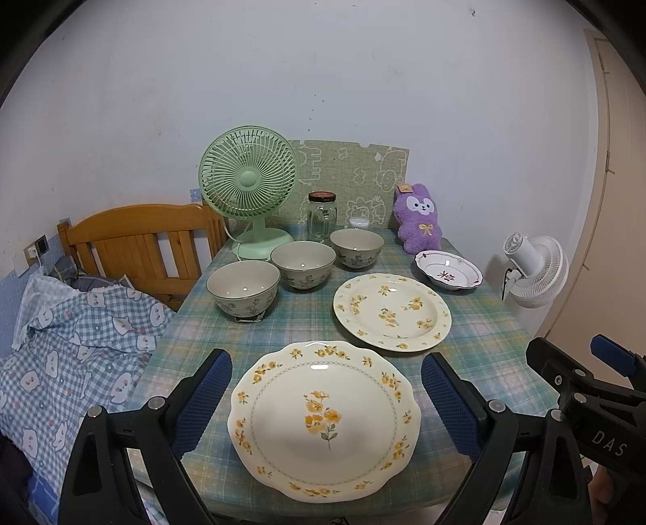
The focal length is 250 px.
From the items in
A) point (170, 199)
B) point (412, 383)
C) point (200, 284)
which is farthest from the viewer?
point (170, 199)

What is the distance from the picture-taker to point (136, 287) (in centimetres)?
83.1

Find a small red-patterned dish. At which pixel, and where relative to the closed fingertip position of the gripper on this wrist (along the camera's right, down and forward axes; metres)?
[448, 270], offset (0.313, -0.064, 0.445)

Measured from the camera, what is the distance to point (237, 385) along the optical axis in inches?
10.70

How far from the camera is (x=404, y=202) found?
2.162 ft

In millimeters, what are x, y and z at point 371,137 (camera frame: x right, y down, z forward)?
(132, -418, 624)

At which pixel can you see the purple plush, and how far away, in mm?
(420,222), 636 mm

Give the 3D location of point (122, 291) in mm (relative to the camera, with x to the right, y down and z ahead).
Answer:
(-771, 37, 709)

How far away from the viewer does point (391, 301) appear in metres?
0.457

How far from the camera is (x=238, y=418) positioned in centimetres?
23.4

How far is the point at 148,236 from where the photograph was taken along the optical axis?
726mm

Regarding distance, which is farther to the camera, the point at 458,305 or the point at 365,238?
the point at 365,238

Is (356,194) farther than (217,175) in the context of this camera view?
Yes

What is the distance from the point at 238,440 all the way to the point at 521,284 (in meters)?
0.942

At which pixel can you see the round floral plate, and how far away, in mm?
(392, 311), 436 mm

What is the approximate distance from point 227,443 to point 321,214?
53.0 cm

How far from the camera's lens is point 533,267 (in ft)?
2.079

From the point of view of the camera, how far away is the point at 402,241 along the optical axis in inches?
26.84

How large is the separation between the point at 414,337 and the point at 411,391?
0.123m

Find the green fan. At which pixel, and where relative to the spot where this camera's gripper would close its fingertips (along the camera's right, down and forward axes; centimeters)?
[248,190], offset (-15.7, -22.1, 33.6)

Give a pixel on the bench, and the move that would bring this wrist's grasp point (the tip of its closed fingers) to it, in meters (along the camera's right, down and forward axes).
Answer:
(477,323), offset (0.295, 0.047, 0.284)

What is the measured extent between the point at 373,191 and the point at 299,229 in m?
0.257

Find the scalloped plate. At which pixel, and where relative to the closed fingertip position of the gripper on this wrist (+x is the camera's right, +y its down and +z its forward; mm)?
[323, 420], offset (-2, 128, 129)
